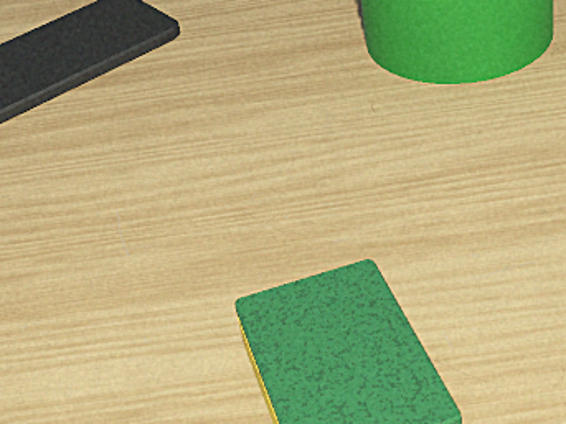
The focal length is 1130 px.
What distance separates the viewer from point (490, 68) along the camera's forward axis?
55.9cm

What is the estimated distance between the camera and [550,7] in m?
0.57

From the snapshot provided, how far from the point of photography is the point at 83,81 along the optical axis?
614mm

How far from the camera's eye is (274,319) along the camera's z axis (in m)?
0.42

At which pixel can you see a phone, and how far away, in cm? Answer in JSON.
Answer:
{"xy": [40, 65], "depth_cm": 62.3}

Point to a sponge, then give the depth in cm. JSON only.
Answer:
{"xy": [349, 385], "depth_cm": 38.6}
